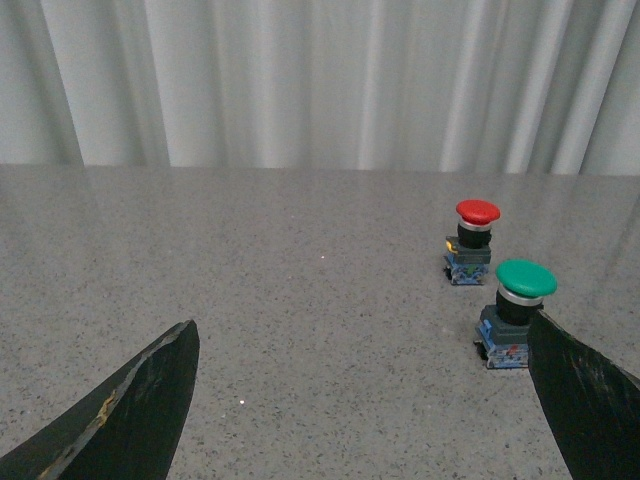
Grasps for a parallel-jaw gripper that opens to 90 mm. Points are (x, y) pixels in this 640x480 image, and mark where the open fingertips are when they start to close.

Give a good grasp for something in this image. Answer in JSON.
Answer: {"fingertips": [[472, 294], [563, 323]]}

